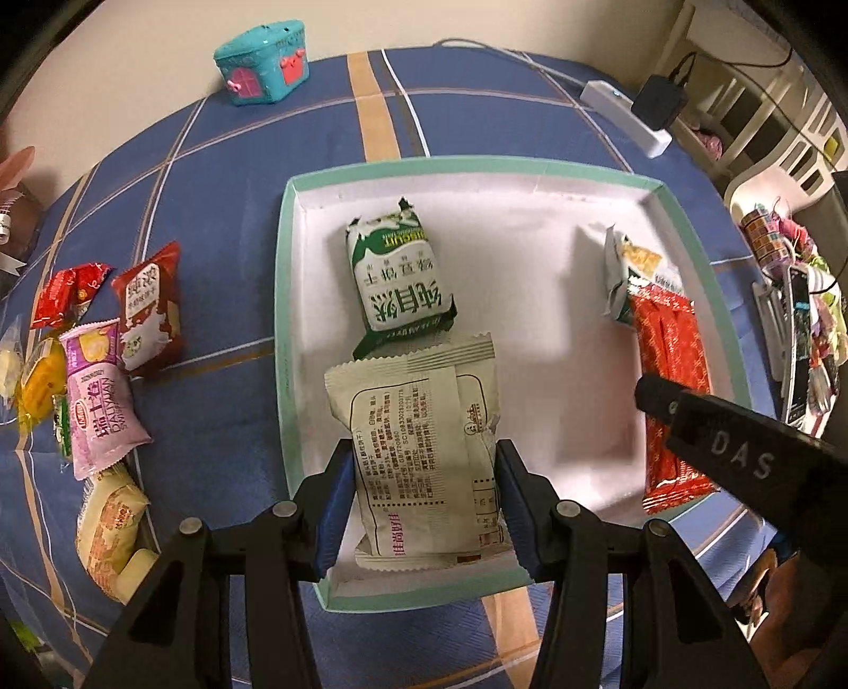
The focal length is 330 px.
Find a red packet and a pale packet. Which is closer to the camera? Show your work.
Red packet: at (663, 317), depth ~ 13.8 cm
Pale packet: at (419, 415), depth ~ 10.3 cm
Compare the depths: 10.3 < 13.8
Closer: pale packet
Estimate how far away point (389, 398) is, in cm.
10.9
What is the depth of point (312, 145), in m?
0.201
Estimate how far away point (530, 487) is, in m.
0.083
